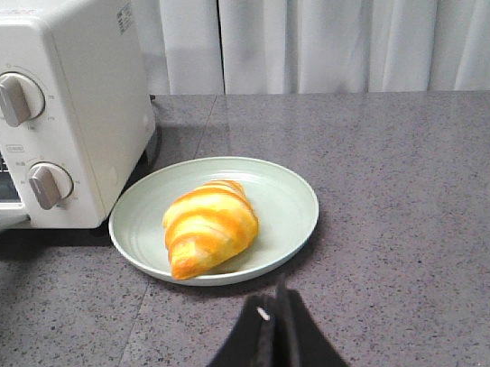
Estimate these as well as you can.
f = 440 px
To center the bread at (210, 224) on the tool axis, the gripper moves 49 mm to the left and 68 mm down.
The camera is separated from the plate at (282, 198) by 461 mm.
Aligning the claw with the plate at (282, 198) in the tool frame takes 13 mm to the right and 84 mm down.
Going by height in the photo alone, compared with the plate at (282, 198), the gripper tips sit lower.
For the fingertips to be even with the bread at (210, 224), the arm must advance 229 mm.
